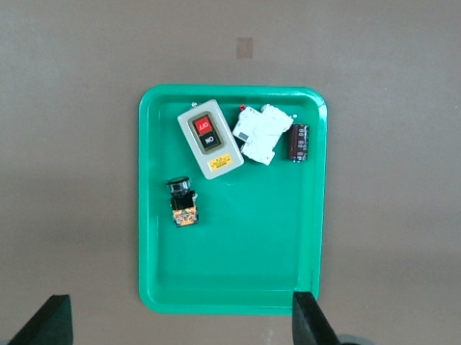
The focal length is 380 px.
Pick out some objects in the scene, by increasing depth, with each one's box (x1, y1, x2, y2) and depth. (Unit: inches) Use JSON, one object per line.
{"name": "white circuit breaker", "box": [177, 99, 244, 179], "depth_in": 19.6}
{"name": "white circuit breaker", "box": [232, 104, 294, 166], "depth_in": 20.2}
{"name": "black cylindrical capacitor", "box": [287, 124, 310, 162], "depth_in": 20.5}
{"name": "green plastic tray", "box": [139, 85, 327, 315], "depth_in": 22.2}

